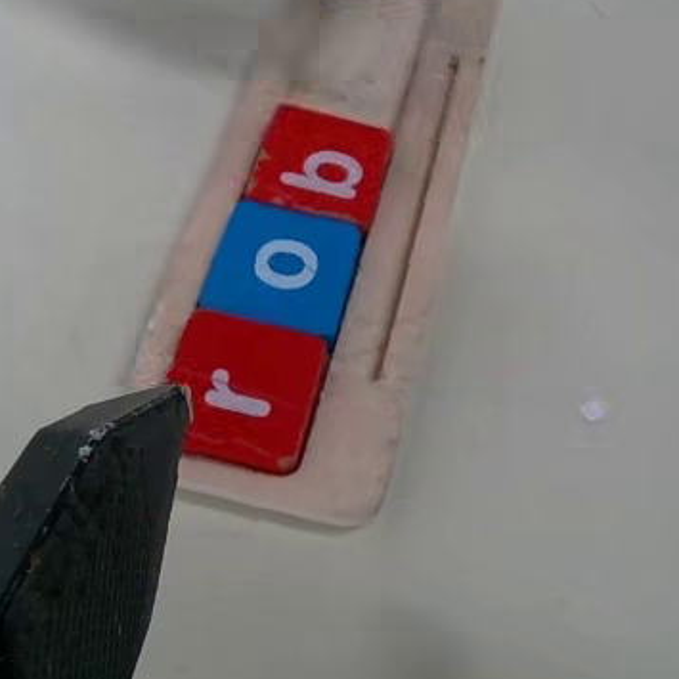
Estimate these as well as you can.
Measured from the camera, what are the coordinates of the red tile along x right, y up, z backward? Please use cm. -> [-2.8, -0.3, -16.4]
